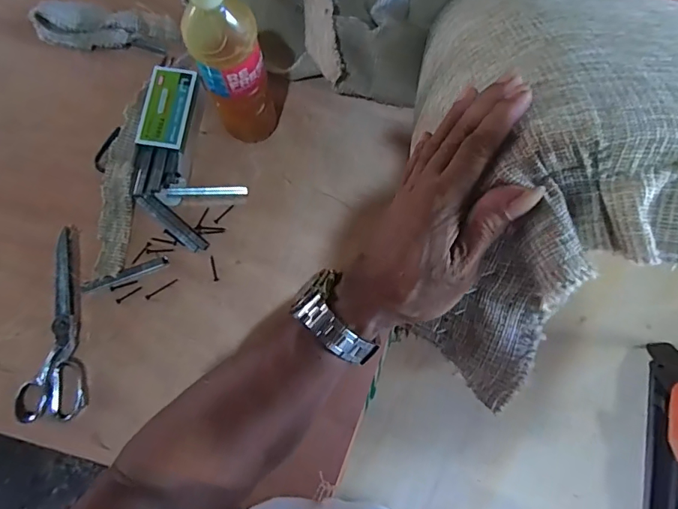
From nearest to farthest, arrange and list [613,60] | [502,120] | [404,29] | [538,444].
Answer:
[502,120]
[613,60]
[538,444]
[404,29]

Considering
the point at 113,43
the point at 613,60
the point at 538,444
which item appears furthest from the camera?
the point at 113,43

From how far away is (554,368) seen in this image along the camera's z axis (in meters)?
0.370

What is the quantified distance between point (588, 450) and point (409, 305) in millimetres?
264

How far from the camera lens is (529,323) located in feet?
1.081

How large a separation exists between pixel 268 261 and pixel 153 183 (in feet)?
0.622

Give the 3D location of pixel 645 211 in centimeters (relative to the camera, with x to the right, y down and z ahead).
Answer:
(17.3, -2.5, 25.7)

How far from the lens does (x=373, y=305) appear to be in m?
0.295

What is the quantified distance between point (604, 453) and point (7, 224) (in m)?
0.786

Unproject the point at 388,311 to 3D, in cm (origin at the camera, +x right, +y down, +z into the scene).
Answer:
(3.1, 3.6, 29.5)

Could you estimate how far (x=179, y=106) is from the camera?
2.008 ft

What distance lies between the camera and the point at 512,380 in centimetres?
33.8

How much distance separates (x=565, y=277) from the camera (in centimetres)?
26.4

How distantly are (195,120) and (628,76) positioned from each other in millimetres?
550

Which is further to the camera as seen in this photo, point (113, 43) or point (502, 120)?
point (113, 43)

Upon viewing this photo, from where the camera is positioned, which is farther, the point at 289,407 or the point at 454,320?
the point at 454,320

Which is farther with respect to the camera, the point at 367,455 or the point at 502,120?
the point at 367,455

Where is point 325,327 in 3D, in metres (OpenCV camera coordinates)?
(-0.009, 0.047, 0.300)

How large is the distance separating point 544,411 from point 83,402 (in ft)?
1.760

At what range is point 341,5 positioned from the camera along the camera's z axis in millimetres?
650

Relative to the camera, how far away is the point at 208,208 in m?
0.645

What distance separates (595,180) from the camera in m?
0.267

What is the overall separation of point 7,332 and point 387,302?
57.7 cm
